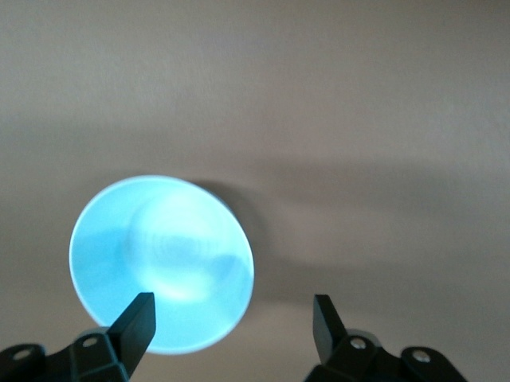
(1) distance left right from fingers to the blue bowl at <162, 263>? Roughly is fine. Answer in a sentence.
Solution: It's 6 centimeters to the left.
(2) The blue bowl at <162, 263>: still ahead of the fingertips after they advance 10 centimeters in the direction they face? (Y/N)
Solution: N.
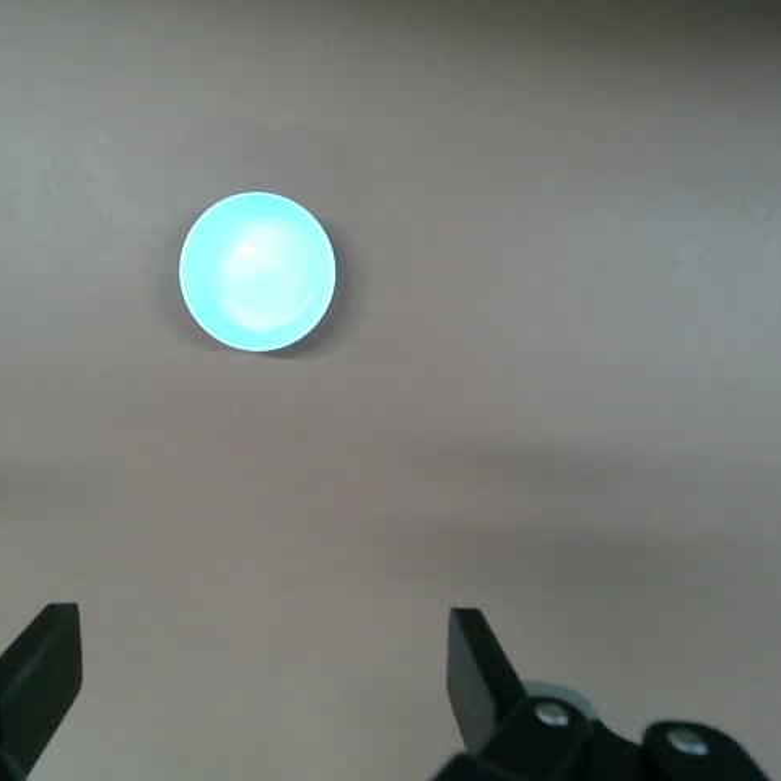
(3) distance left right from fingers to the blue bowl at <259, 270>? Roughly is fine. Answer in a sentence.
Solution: It's 3 centimeters to the left.
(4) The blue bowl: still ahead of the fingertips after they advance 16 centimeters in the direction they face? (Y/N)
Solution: Y.
